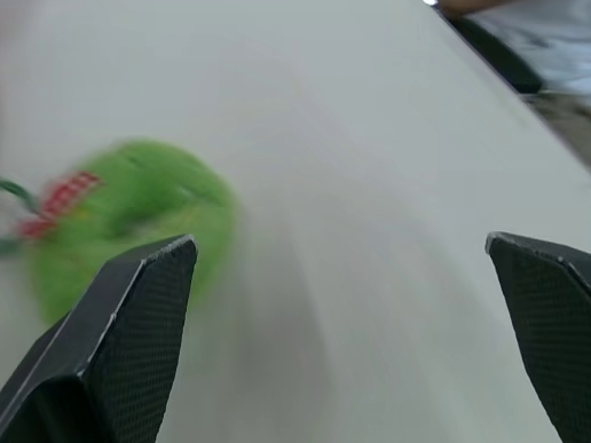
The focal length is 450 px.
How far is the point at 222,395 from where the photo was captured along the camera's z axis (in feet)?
0.340

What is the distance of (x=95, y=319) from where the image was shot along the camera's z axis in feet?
0.204

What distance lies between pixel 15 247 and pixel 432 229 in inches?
5.31

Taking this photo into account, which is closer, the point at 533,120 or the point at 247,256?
the point at 247,256

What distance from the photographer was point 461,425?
0.335 feet

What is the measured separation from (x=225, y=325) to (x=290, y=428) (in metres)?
0.032

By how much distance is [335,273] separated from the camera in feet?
0.467

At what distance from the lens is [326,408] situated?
11.0 cm

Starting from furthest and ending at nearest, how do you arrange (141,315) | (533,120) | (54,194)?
(533,120), (54,194), (141,315)

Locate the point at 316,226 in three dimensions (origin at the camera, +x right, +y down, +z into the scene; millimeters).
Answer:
(7, 2, 153)

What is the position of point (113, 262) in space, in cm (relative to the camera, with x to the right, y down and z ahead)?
(-3.1, 0.7, 7.5)

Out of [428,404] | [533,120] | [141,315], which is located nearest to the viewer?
[141,315]

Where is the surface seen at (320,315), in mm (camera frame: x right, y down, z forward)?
(7, 28, 131)

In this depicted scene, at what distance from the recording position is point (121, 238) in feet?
0.446

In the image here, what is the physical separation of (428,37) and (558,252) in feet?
0.714

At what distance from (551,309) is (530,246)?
0.013 metres

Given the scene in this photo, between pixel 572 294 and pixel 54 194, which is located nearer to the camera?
pixel 572 294

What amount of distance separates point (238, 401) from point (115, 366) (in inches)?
1.95

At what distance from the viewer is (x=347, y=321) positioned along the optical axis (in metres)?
0.131

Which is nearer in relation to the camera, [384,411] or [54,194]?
[384,411]

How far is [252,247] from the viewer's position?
143 mm

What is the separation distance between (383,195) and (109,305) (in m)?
0.122

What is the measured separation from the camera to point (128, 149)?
148mm
